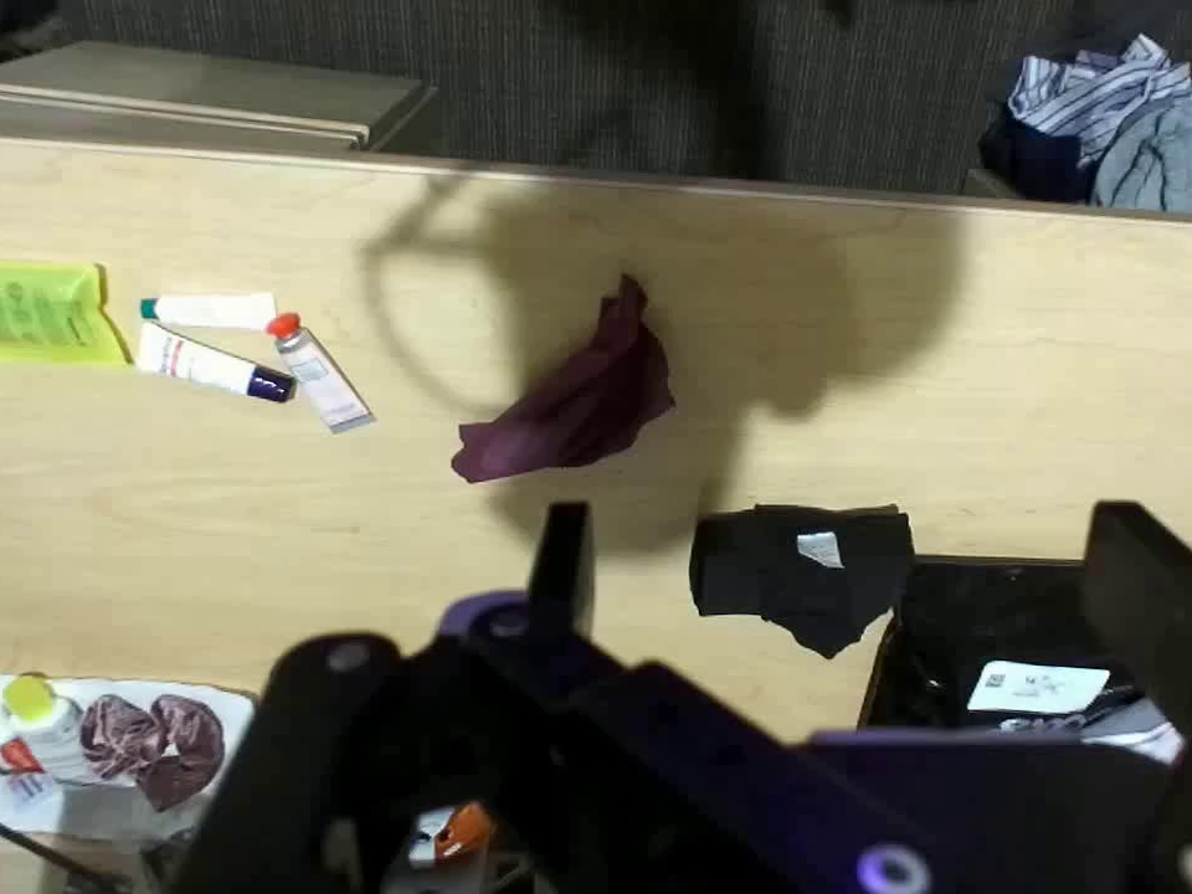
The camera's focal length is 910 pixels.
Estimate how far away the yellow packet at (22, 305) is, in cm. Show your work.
Real size ≈ 5.6 cm
Endpoints: (20, 360), (24, 262)
Apparent size = √((24 - 20)² + (360 - 262)²) = 98 px
Distance = focal length × real size / apparent size = 910 × 5.6 / 98 = 52.0 cm
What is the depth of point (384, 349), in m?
0.531
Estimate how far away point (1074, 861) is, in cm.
8.1
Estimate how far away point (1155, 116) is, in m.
0.998
